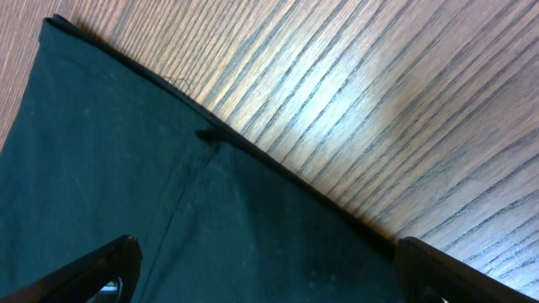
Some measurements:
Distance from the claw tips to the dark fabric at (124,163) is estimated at 146 millimetres.
